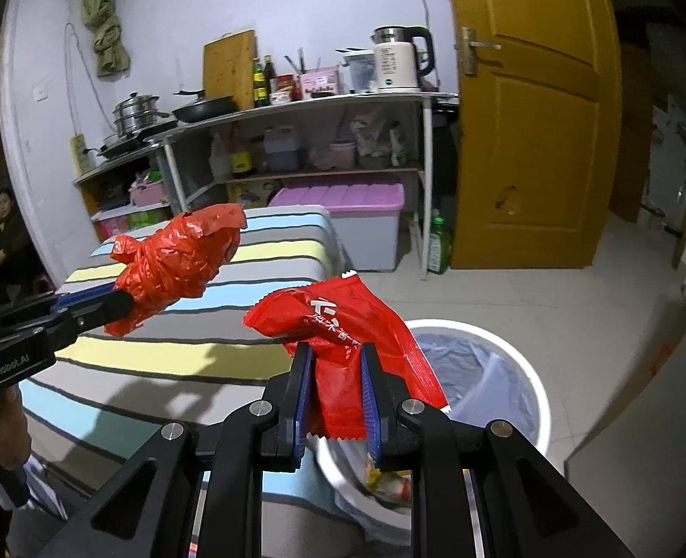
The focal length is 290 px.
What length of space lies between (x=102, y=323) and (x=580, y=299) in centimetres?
145.9

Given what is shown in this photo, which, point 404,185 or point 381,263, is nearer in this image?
point 381,263

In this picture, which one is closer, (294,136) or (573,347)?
(573,347)

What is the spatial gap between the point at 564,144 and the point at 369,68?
82.4cm

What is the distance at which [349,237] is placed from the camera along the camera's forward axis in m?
1.131

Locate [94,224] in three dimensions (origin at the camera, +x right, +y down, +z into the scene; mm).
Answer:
(-1413, -313, 1188)

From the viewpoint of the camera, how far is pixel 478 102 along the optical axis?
789mm

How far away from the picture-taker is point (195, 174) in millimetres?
1173

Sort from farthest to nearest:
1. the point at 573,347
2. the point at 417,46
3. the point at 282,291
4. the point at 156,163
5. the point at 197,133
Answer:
the point at 197,133
the point at 156,163
the point at 573,347
the point at 417,46
the point at 282,291

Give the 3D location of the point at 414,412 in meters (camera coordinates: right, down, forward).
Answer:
(0.021, 0.038, 0.076)

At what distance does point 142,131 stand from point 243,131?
0.490m

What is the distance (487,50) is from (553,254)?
0.924 metres

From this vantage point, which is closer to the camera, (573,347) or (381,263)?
(573,347)

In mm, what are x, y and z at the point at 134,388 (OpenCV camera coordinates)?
(-217, 115, 230)

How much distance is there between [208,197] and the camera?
1.292 metres

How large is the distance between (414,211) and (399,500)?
4.334ft

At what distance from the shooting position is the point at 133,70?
1.061 metres

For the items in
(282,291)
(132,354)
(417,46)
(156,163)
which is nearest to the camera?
(282,291)

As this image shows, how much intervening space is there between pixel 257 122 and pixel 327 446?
1364 mm

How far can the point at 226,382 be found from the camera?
24.1cm

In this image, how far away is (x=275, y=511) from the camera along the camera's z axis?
0.147 m

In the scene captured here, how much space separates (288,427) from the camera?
0.237ft

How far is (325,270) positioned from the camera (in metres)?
0.409
